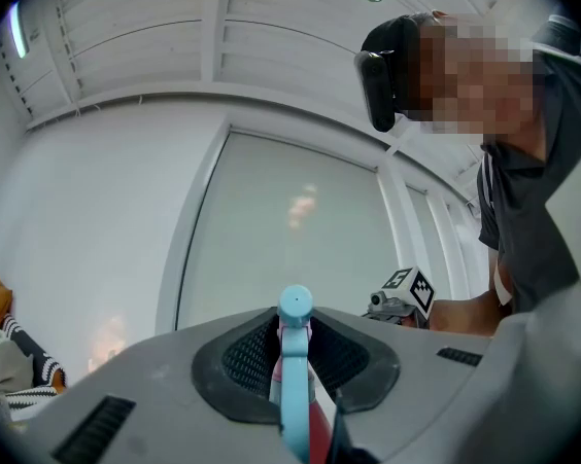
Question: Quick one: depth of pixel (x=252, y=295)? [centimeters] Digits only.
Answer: 74.4

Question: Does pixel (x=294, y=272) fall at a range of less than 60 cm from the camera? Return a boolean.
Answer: False

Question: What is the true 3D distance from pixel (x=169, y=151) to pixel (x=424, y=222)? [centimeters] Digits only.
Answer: 245.4

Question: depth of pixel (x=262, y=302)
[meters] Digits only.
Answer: 0.743

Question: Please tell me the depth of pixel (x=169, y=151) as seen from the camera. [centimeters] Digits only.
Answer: 73.7

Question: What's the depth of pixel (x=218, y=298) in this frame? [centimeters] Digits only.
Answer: 69.0

